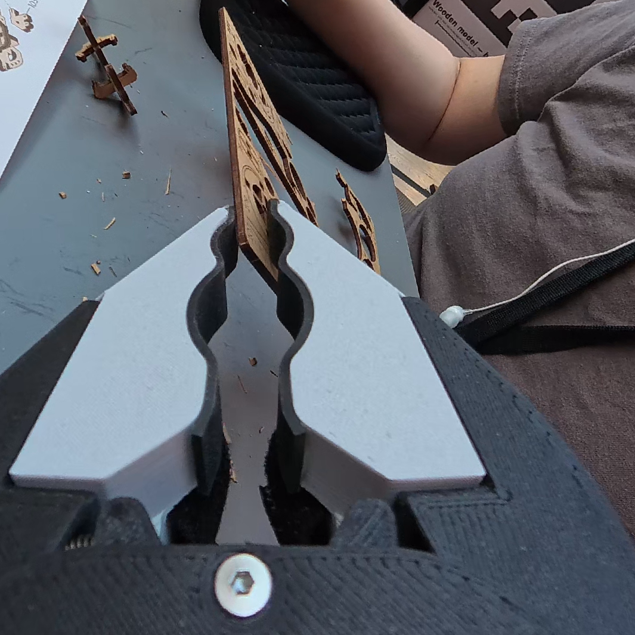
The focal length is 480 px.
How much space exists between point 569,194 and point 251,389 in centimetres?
24.3

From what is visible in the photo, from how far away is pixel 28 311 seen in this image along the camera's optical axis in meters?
0.146

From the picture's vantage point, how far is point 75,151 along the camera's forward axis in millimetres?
180

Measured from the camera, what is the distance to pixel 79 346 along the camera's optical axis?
81 millimetres

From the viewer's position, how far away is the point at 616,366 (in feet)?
0.937

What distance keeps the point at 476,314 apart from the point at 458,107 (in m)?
0.209

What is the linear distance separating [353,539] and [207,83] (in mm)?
278

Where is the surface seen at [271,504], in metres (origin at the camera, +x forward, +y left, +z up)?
(0.191, 0.019, -0.068)

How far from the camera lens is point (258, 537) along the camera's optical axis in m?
0.183

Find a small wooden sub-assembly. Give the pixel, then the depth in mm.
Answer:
(110, 68), 180 mm

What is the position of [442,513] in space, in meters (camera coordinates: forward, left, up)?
(0.067, -0.015, -0.024)

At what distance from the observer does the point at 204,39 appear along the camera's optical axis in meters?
0.287

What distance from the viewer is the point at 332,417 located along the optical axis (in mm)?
76

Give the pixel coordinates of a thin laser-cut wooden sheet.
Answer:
(258, 149)

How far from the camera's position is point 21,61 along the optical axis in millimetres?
163
